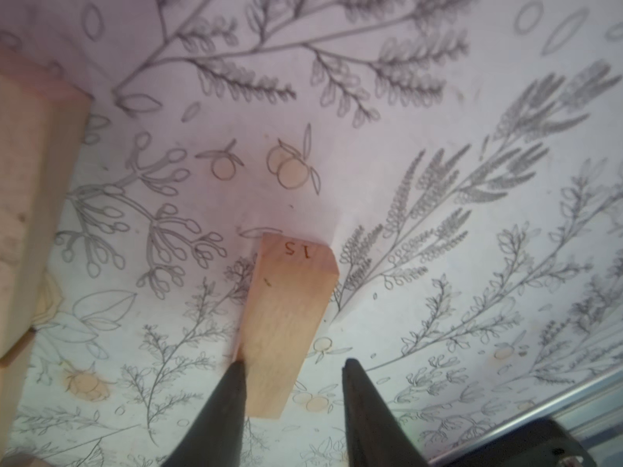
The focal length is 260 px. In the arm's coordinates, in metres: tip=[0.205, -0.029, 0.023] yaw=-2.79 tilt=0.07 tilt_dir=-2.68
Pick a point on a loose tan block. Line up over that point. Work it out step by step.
Loose tan block: pixel (289, 323)
Where the gripper would land: (293, 371)
Gap right in the picture: about -0.001 m
Gap up in the picture: about 0.023 m
Picture right, in the arm's axes = (cos(yaw), sin(yaw)) = (cos(-2.79), sin(-2.79)) = (-0.939, -0.344)
Picture up, in the arm's axes = (-sin(yaw), cos(yaw)) = (0.344, -0.939)
Move = gap right * picture right + gap up * picture up = -0.001 * (-0.939, -0.344) + 0.023 * (0.344, -0.939) = (0.009, -0.021) m
Target = tip + move = (0.205, -0.029) + (0.009, -0.021) = (0.214, -0.050) m
Distance to move = sqrt(0.009^2 + (-0.021)^2) = 0.023 m
Already lined up (within 0.02 m)? 0.023 >= 0.02, so no
